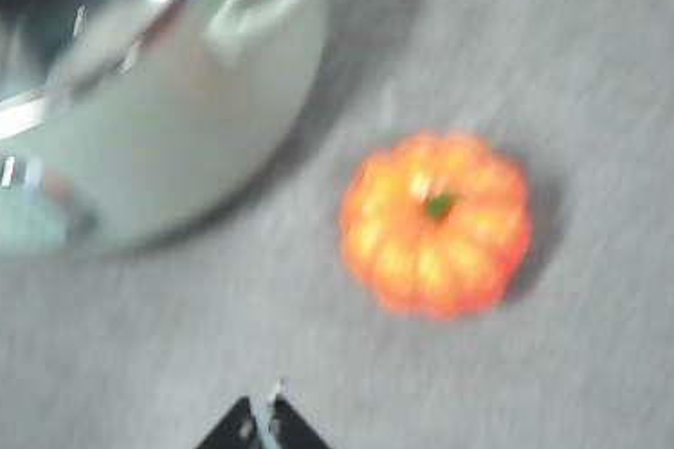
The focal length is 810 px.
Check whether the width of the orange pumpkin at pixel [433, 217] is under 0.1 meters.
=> Yep.
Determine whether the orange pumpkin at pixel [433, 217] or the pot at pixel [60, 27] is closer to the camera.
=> The orange pumpkin is closer.
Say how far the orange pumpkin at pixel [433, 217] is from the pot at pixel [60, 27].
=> Straight line: 0.279 meters.
